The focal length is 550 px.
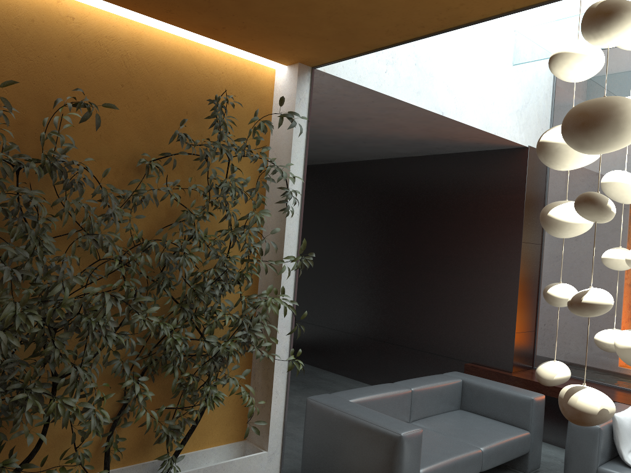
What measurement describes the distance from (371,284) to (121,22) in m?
4.94

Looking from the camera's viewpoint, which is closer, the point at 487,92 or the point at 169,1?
the point at 169,1

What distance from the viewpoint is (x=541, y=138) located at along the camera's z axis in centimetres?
135

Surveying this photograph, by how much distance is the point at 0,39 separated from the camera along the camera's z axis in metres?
2.70

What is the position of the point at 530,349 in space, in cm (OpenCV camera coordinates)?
(237, 124, 601)

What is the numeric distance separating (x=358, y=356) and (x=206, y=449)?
4.04m

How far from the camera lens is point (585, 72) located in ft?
4.36

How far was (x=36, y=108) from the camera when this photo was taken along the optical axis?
9.26 feet

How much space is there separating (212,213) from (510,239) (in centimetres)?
376

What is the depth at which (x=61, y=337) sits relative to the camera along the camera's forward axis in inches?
100.0

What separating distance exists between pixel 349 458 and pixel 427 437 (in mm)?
804

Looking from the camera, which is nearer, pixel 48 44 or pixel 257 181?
pixel 48 44

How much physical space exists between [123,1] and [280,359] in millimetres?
2344

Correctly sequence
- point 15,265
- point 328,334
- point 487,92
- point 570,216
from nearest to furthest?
1. point 570,216
2. point 15,265
3. point 487,92
4. point 328,334

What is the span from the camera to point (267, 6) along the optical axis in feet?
9.23

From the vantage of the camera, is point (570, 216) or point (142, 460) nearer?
point (570, 216)

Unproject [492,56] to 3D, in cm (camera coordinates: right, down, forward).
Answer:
(170, -173, 526)

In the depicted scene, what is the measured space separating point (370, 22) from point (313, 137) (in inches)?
129

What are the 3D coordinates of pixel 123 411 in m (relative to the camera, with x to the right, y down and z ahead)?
(-1.11, 1.01, 3.16)

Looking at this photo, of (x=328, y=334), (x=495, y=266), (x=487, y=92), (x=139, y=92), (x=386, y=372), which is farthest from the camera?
(x=328, y=334)

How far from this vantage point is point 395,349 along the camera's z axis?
6.93 metres

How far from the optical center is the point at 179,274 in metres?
3.41

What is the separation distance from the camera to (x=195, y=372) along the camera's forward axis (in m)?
3.26
